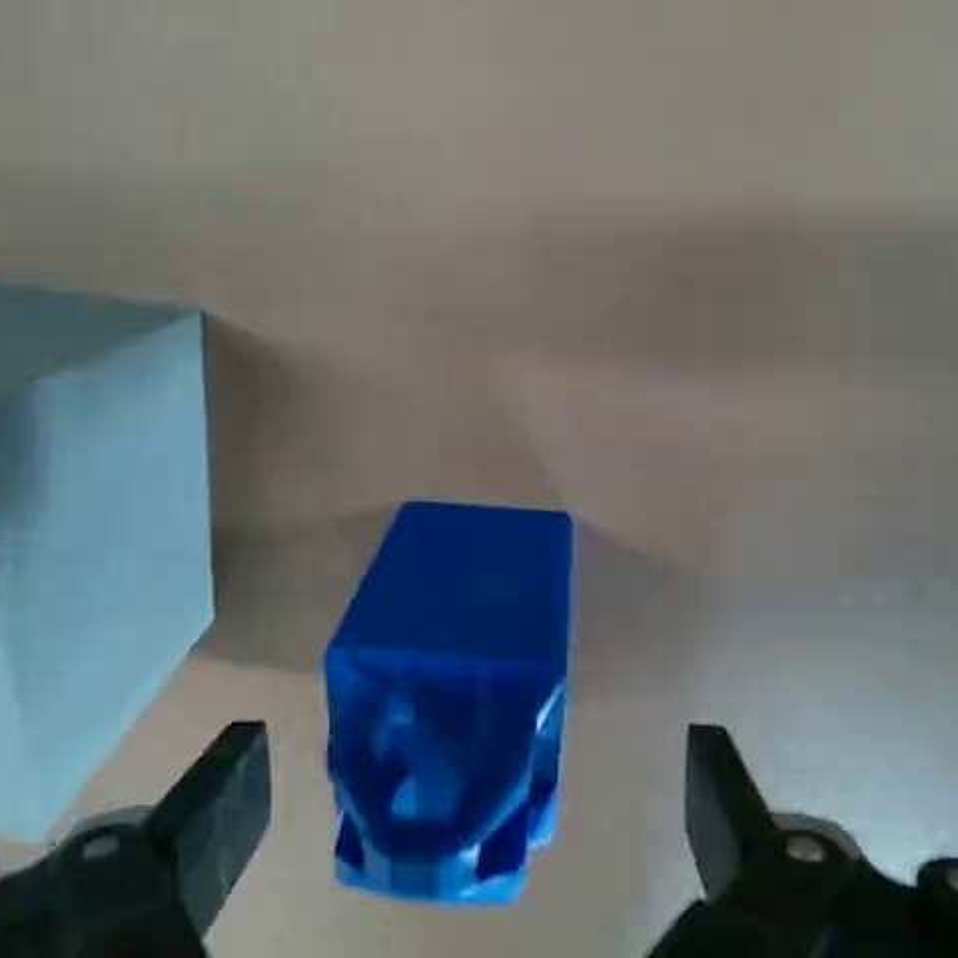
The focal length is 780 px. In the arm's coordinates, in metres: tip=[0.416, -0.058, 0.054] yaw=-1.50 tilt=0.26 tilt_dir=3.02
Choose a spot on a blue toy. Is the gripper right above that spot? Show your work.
Blue toy: pixel (448, 689)
Where the gripper would land: (481, 741)
Error right in the picture ~ -0.003 m
Error up in the picture ~ 0.022 m
Picture right, in the arm's axes = (cos(yaw), sin(yaw)) = (cos(-1.50), sin(-1.50)) = (0.071, -0.997)
Picture up, in the arm's axes = (-sin(yaw), cos(yaw)) = (0.997, 0.071)
Move = error right * picture right + error up * picture up = -0.003 * (0.071, -0.997) + 0.022 * (0.997, 0.071) = (0.022, 0.005) m
Goal = tip + move = (0.416, -0.058) + (0.022, 0.005) = (0.438, -0.053) m
Length of the move = sqrt(0.022**2 + 0.005**2) = 0.023 m
Lined up (within 0.02 m)? 0.023 >= 0.02, so no
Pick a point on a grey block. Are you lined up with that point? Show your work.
Grey block: pixel (30, 559)
Where the gripper would land: (481, 741)
Error right in the picture ~ -0.077 m
Error up in the picture ~ 0.045 m
Picture right, in the arm's axes = (cos(yaw), sin(yaw)) = (cos(-1.50), sin(-1.50)) = (0.071, -0.997)
Picture up, in the arm's axes = (-sin(yaw), cos(yaw)) = (0.997, 0.071)
Move = error right * picture right + error up * picture up = -0.077 * (0.071, -0.997) + 0.045 * (0.997, 0.071) = (0.039, 0.080) m
Goal = tip + move = (0.416, -0.058) + (0.039, 0.080) = (0.455, 0.022) m
Length of the move = sqrt(0.039**2 + 0.080**2) = 0.089 m
Lined up (within 0.02 m)? 0.089 >= 0.02, so no
